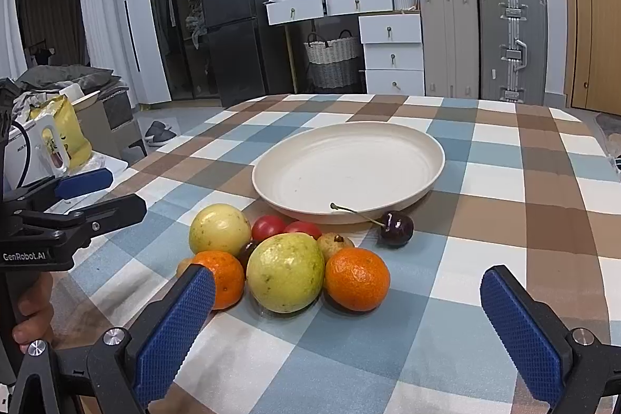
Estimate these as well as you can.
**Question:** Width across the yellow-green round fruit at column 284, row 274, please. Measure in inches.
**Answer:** 1.9in.

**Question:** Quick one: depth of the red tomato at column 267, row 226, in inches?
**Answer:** 9.6in.

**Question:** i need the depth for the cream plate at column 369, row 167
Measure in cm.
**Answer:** 35.5cm.

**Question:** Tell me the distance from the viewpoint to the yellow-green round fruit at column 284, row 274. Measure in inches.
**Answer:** 7.2in.

